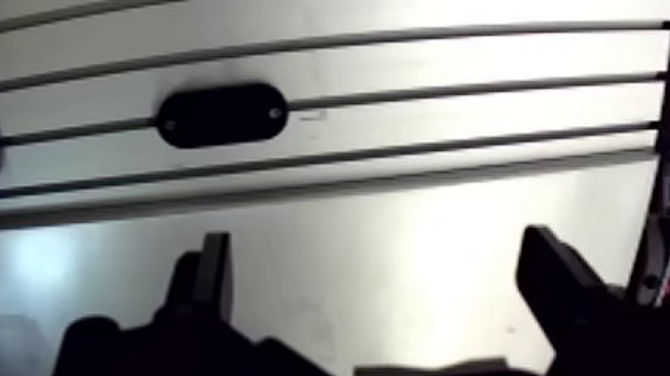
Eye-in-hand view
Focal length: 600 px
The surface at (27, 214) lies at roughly 0.49 m from the camera.
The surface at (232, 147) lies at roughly 0.49 m from the camera.
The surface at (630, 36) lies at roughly 0.47 m from the camera.
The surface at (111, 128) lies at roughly 0.47 m from the camera.
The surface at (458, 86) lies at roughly 0.49 m from the camera.
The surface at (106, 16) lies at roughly 0.42 m from the camera.
